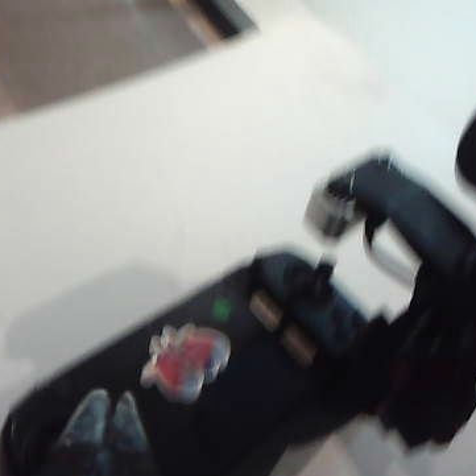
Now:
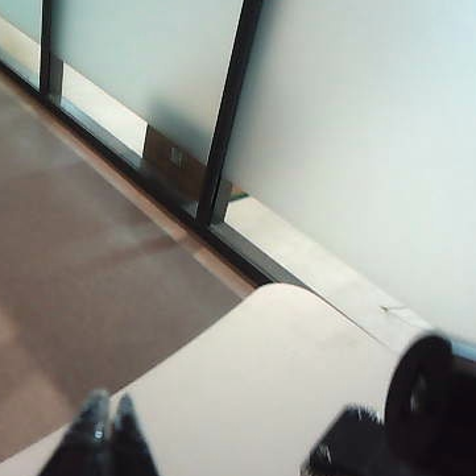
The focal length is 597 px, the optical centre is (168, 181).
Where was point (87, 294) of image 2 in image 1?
[70, 41]
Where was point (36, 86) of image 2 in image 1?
out of view
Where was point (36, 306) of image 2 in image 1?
[13, 43]
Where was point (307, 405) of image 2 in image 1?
[309, 141]
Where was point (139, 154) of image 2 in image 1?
out of view
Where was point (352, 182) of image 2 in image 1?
out of view
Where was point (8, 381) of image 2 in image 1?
out of view
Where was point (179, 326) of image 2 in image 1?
hidden
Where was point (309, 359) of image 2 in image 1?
[318, 98]
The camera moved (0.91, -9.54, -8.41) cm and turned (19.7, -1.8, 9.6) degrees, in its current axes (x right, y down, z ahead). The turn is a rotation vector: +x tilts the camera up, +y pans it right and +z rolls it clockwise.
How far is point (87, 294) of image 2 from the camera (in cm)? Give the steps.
In image 1: (70, 41)
Lens distortion: small
Without the rotation = (70, 41) rotated by (-19.7, 1.8, -9.6) degrees = (86, 265)
Parallax in y = 265 - 294 = -29 px
Pixels from centre = 265 - 181 = 84 px
Depth = (focal length × move down - pixels from centre × move ahead) / parallax = (597 × (-9.54) - 84 × (-8.41)) / (-29) = (-5695.38 - (-706.44)) / (-29) = -4988.94 / (-29) = 172.0 cm
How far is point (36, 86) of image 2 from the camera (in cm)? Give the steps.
In image 1: out of view, so can't triangulate
Estimated depth ≈ 275.4 cm
